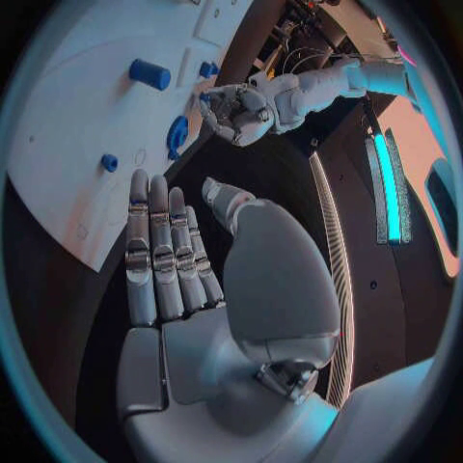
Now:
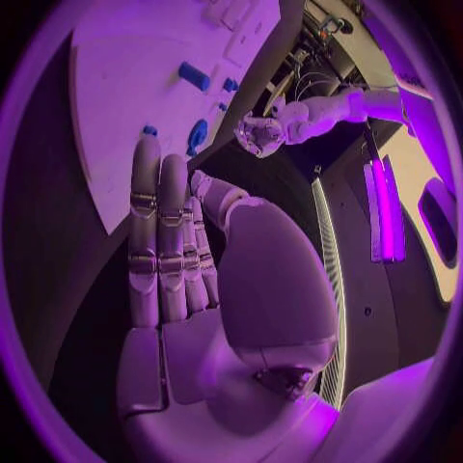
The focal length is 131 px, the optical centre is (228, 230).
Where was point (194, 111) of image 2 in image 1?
[166, 110]
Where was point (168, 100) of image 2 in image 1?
[125, 113]
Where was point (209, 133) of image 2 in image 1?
[191, 129]
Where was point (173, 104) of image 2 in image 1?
[133, 114]
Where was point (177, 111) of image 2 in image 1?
[141, 119]
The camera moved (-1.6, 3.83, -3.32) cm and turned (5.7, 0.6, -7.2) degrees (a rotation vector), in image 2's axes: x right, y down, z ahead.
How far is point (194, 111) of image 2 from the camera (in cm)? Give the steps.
Same point in image 1: (166, 110)
Lens distortion: too large to triangulate
Estimated depth ≈ 21.2 cm
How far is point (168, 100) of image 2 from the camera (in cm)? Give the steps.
Same point in image 1: (125, 113)
Lens distortion: too large to triangulate
Estimated depth ≈ 13.4 cm
